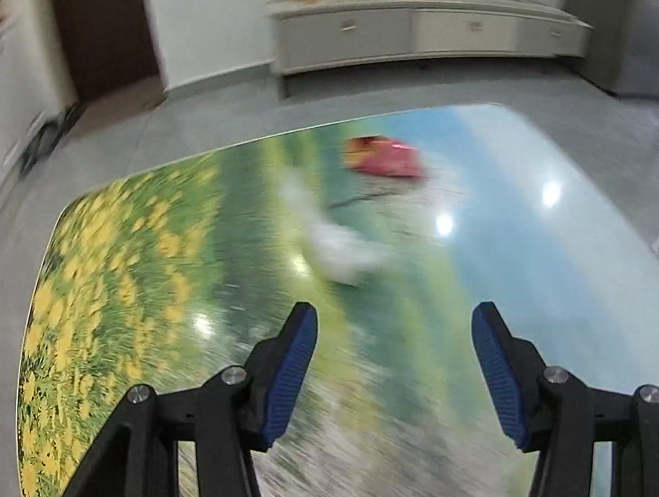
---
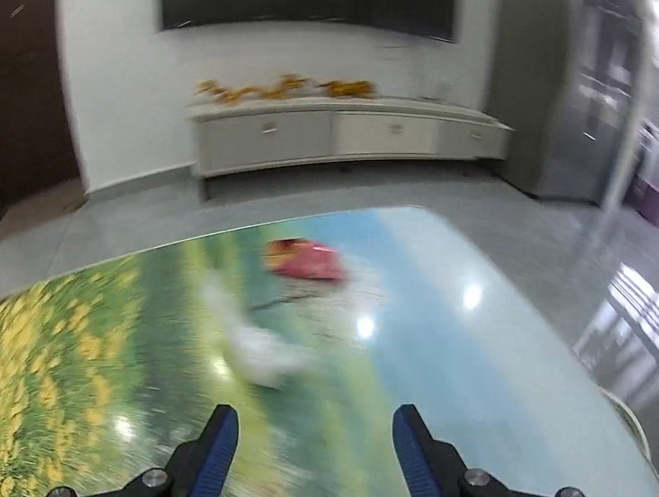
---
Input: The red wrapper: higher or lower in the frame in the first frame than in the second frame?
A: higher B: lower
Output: A
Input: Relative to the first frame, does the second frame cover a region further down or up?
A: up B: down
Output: A
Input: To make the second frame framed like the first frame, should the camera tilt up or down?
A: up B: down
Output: B
